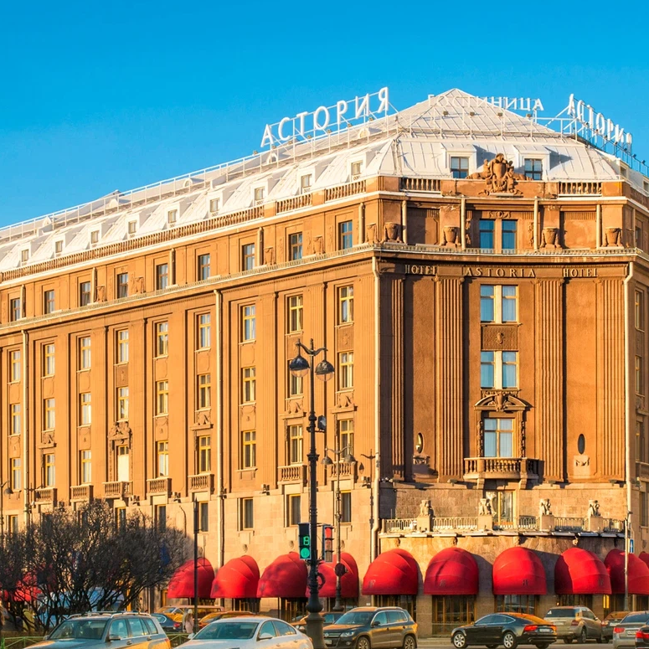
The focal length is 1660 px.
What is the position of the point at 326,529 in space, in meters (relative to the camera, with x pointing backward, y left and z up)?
(-75.61, -0.08, -9.34)

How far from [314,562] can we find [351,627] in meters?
3.60

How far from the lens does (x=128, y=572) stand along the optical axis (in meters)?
78.0

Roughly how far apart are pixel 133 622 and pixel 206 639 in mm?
2078

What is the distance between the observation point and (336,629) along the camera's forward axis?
57618 mm

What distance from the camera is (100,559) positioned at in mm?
75137

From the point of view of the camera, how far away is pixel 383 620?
191 ft

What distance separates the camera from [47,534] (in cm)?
7660

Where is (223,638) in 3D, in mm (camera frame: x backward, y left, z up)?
(-38460, 2341, -7259)

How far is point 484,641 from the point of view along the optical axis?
65686 millimetres

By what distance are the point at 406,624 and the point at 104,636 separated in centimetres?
2322

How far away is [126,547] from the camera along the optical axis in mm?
78563

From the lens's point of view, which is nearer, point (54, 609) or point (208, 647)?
point (208, 647)

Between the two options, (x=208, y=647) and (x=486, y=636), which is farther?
(x=486, y=636)

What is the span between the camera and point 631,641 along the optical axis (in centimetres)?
5174

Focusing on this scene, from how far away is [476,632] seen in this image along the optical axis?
66.1 meters

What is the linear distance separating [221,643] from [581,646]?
34.8m

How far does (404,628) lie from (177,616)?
20943 millimetres

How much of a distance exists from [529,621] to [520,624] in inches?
16.0

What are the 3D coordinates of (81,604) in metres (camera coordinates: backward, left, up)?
(-72.53, 10.58, -12.18)
